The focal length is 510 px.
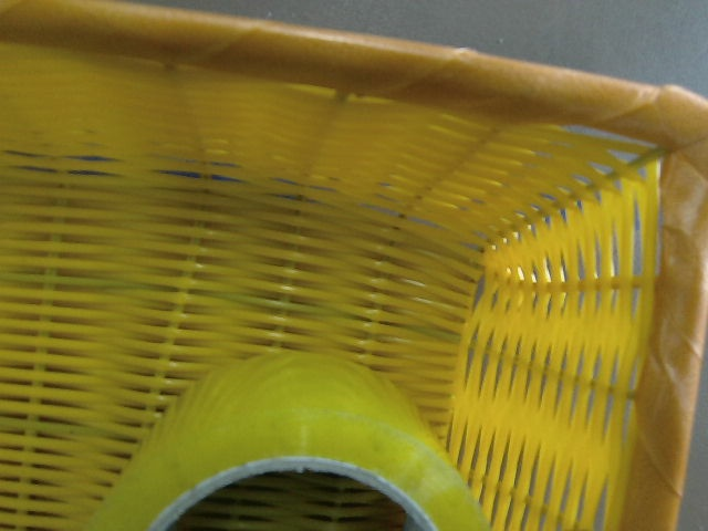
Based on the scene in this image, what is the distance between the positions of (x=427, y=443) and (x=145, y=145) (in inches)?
4.49

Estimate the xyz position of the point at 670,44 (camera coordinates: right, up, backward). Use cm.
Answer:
(11.4, 7.9, -18.3)

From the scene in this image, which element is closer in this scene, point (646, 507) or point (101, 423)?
point (646, 507)

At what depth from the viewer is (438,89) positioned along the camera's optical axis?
0.374ft

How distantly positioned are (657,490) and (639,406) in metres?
0.020

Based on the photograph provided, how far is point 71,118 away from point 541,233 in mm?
136

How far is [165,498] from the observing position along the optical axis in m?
0.118

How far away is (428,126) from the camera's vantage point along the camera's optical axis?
0.126 metres

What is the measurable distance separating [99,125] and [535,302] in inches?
5.35

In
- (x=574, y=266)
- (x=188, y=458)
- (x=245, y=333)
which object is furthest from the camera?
(x=245, y=333)

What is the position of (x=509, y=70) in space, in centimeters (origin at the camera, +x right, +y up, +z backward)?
(3.4, 4.2, -11.2)

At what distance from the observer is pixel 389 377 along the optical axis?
0.173m

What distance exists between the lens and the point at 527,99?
115 millimetres

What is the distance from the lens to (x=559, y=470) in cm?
14.4

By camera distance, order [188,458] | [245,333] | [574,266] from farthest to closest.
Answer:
[245,333], [574,266], [188,458]

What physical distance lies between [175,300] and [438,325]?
0.087 meters

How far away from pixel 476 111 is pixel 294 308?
0.086 m

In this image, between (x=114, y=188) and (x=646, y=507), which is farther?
(x=114, y=188)

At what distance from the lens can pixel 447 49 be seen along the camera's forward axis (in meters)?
0.111

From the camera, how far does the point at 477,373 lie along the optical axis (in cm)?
17.0

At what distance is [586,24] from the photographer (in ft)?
0.591

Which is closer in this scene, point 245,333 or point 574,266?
point 574,266

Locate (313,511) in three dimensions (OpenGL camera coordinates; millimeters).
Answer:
(-14, -84, -173)
